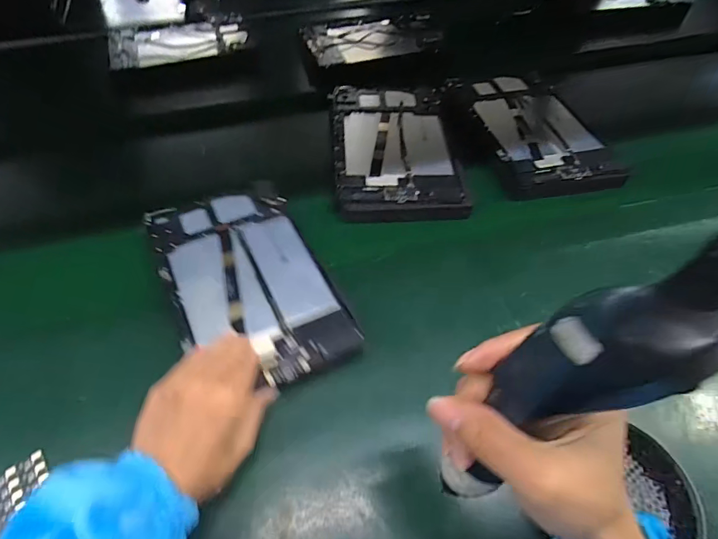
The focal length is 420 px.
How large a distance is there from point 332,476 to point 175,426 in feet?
0.44

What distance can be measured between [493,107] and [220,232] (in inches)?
16.52

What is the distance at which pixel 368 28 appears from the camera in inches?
28.89

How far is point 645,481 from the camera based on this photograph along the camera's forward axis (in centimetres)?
34.7

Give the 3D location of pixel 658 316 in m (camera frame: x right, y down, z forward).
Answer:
(0.096, 0.015, 0.146)

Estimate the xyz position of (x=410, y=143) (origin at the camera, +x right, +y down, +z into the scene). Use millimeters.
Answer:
(65, -164, 554)

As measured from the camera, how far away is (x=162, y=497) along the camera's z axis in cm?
24.3

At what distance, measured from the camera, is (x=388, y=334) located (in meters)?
0.40

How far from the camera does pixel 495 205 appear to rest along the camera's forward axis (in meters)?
0.51

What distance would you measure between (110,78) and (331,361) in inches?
25.68

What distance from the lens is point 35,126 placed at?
653 millimetres

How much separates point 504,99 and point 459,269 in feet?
1.01

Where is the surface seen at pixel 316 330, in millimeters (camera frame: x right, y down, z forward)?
(-39, 54, 371)

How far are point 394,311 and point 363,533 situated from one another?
188mm

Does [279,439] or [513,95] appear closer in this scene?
[279,439]

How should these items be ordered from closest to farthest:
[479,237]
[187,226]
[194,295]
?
1. [194,295]
2. [187,226]
3. [479,237]

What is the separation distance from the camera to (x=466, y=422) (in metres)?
0.21

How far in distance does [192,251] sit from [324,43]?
0.47m

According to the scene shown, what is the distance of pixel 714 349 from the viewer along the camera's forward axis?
138 mm

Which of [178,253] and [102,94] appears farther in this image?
[102,94]

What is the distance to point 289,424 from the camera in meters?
0.34

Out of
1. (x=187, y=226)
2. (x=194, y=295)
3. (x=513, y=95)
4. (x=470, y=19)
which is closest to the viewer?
(x=194, y=295)

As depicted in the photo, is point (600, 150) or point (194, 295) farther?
point (600, 150)
